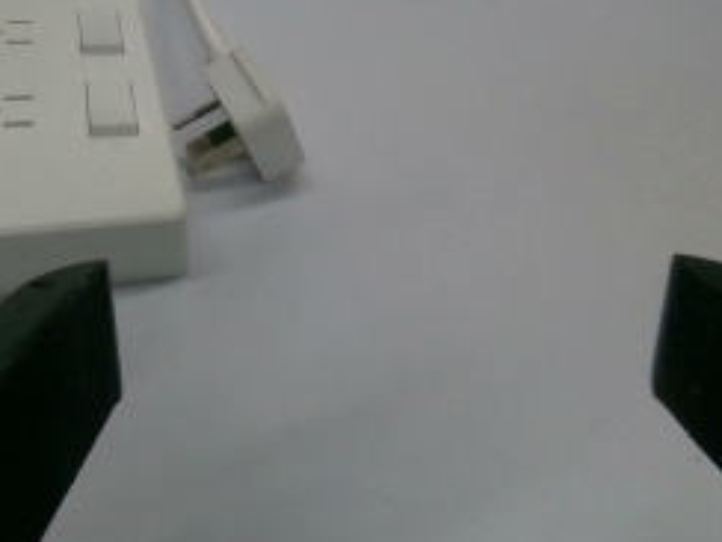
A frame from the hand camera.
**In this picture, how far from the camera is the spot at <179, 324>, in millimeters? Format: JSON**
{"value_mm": 177}

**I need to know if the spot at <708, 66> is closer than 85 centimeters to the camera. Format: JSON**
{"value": true}

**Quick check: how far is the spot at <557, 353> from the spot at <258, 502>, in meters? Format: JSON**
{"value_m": 0.101}

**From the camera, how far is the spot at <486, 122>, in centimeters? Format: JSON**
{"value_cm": 27.6}

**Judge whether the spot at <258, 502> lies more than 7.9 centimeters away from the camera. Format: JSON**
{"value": true}

